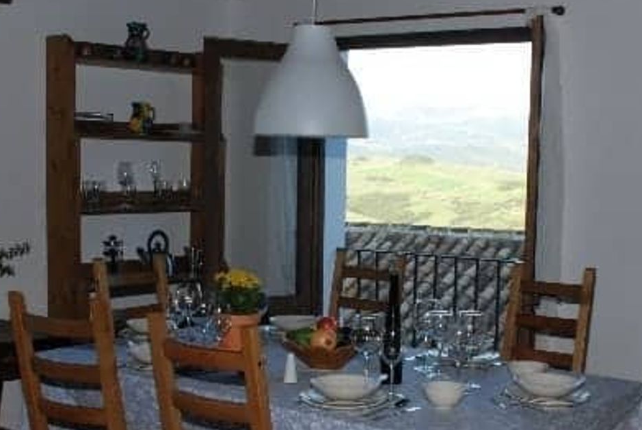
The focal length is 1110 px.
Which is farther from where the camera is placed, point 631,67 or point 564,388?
point 631,67

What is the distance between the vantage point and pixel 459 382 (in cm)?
317

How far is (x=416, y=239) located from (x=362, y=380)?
574 centimetres

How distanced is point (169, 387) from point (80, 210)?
2.49m

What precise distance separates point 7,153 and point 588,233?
2.63 m

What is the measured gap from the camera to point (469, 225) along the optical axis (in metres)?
9.10

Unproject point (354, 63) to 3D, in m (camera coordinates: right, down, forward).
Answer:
(0.19, -0.86, 6.41)

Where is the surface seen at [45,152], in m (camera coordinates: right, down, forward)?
(-1.27, -0.28, 5.20)

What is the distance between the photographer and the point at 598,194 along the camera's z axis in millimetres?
4906

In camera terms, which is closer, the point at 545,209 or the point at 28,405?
the point at 28,405

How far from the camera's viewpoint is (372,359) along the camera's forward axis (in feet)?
11.2

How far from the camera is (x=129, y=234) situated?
5667 mm

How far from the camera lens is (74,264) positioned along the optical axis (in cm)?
510

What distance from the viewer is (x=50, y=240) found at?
5.17 metres

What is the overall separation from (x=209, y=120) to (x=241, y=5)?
0.91 m

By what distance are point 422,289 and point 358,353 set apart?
14.9 ft

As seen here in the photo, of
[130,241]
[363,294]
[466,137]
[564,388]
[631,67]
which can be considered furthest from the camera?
[466,137]

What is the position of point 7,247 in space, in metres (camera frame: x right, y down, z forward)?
(-1.42, 0.15, 5.09)

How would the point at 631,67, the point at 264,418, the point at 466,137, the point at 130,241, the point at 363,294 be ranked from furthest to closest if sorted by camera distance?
the point at 466,137 → the point at 363,294 → the point at 130,241 → the point at 631,67 → the point at 264,418

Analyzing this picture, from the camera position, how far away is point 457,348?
11.3 ft

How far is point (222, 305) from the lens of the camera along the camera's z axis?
3.50m

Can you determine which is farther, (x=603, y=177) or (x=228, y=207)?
(x=228, y=207)

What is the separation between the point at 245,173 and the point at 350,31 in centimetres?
98
